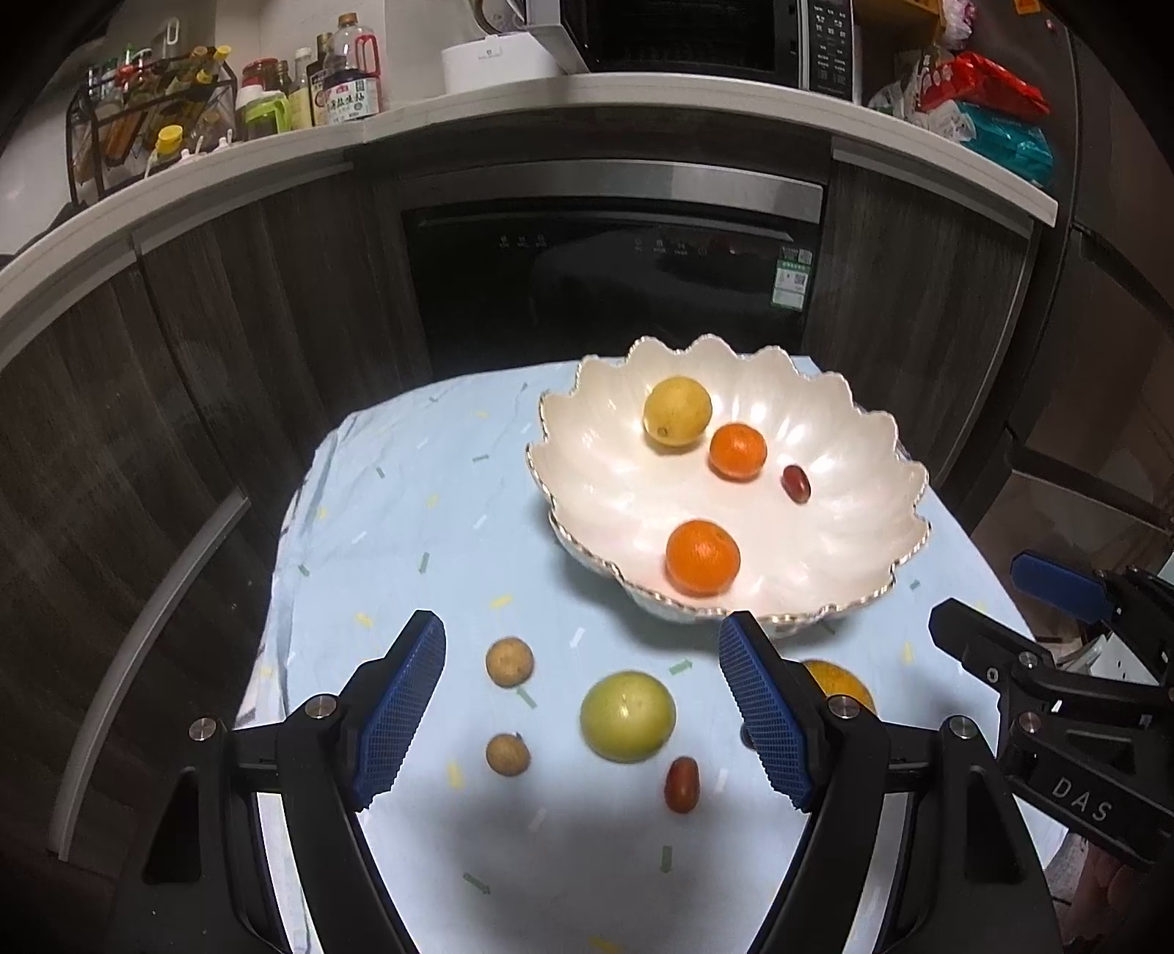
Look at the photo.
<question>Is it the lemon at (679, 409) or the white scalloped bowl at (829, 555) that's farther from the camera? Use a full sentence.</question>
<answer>Looking at the lemon at (679, 409) and the white scalloped bowl at (829, 555), the one further back is the lemon.</answer>
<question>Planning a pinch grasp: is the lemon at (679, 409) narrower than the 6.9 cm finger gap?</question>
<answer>yep</answer>
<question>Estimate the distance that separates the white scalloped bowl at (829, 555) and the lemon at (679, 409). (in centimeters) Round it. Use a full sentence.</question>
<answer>Measured point to point, the white scalloped bowl at (829, 555) and the lemon at (679, 409) are 16 cm apart.</answer>
